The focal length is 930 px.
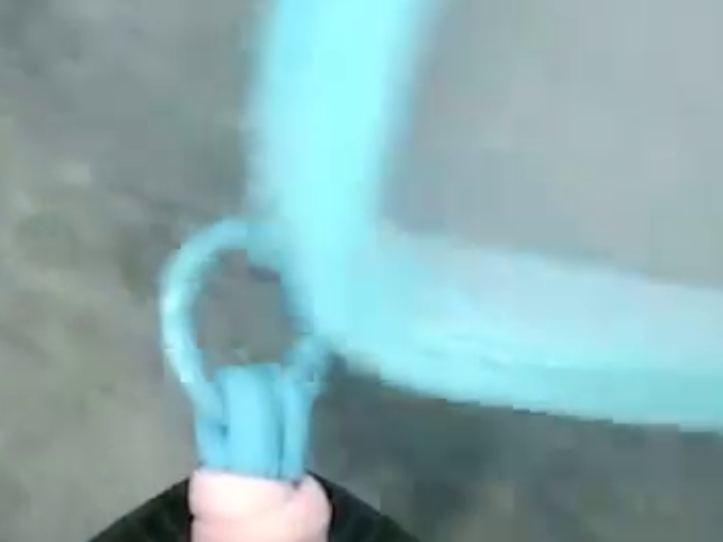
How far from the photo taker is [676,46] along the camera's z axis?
0.408ft

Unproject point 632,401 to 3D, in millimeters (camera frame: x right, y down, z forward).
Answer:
(40, 19, 139)

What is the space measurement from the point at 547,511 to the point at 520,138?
0.189ft

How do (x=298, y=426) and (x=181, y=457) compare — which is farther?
(x=181, y=457)

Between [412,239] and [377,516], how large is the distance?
1.49 inches

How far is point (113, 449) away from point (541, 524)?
0.066 m

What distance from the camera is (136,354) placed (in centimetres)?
13.2

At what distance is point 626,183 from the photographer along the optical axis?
0.424 feet

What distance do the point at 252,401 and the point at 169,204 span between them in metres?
0.032

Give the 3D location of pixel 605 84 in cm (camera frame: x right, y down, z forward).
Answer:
(3.2, -2.4, 12.5)

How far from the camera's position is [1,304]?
5.08 inches

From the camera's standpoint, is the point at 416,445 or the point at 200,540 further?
the point at 416,445

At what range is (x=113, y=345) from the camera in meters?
0.132

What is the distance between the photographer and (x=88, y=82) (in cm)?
12.1

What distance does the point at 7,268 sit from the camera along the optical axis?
0.127 metres

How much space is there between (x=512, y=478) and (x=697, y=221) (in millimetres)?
46

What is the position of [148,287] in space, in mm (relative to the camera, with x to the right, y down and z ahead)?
(-30, 2, 129)

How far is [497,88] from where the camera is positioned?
0.124 metres

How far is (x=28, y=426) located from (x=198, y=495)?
0.038 m

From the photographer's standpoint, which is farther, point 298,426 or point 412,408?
point 412,408

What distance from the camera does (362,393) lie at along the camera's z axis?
0.136m
